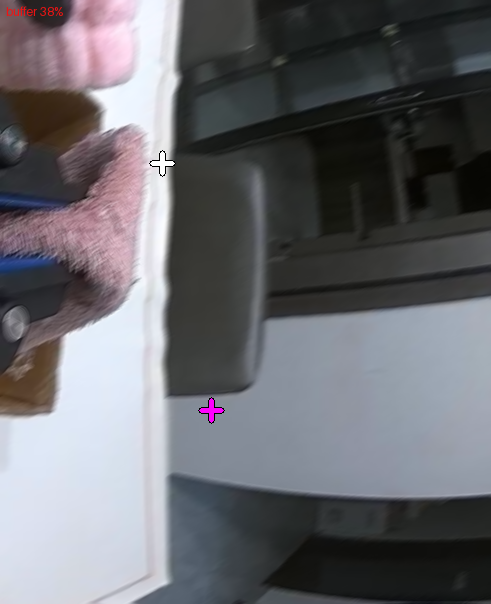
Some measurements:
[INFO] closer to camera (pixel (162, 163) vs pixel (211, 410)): pixel (162, 163)
